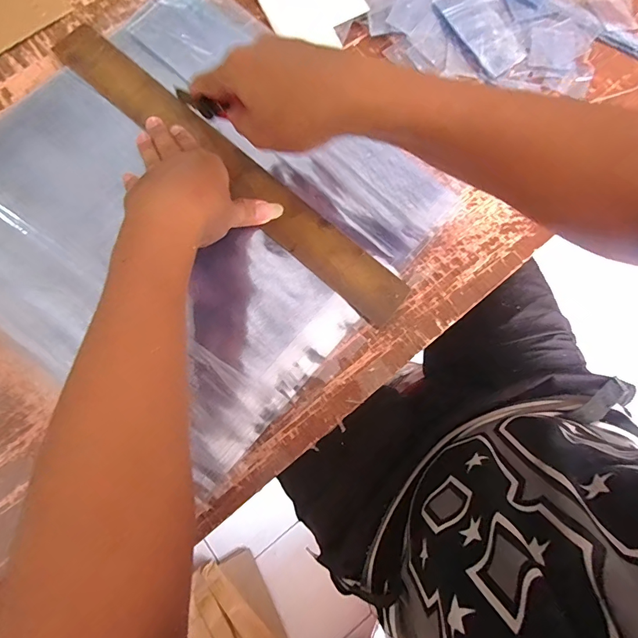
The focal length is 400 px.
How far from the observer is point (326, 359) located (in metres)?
0.36

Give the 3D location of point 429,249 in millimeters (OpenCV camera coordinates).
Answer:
(107, -68, 386)

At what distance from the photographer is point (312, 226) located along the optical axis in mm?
377

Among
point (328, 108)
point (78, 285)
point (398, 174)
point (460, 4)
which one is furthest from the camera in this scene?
point (460, 4)

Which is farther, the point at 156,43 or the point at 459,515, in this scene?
the point at 156,43

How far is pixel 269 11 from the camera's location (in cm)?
43.4

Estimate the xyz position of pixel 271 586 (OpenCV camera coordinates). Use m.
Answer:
(-0.135, 0.755, 1.118)

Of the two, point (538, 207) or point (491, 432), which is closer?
point (538, 207)

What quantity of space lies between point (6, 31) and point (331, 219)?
0.40 m

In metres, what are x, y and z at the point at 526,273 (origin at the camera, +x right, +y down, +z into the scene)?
(0.284, -0.062, 0.541)

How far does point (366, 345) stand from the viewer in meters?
0.37

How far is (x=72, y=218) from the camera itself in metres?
0.37

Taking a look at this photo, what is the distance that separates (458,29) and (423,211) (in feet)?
0.72

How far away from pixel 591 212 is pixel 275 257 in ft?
0.82

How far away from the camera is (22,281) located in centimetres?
35.5

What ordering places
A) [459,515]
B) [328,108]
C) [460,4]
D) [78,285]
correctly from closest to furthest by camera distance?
[328,108]
[459,515]
[78,285]
[460,4]

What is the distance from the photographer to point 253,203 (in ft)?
1.20

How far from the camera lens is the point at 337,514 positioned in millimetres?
492

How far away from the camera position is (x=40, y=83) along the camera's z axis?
1.340 feet

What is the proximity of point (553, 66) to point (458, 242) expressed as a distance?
232mm

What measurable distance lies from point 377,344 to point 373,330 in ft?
0.04

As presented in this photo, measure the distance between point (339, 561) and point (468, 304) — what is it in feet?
1.08

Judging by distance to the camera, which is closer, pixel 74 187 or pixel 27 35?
pixel 74 187
